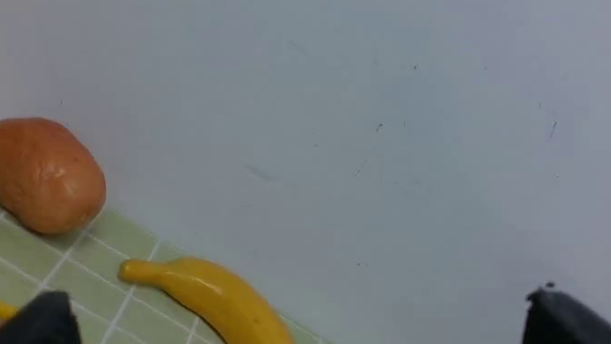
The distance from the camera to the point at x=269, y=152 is 52.8 cm.
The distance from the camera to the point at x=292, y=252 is 55.8 cm.
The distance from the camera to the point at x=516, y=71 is 48.6 cm.
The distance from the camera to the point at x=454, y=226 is 53.6 cm.
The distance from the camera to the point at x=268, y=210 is 54.7 cm.
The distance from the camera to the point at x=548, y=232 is 53.3 cm.
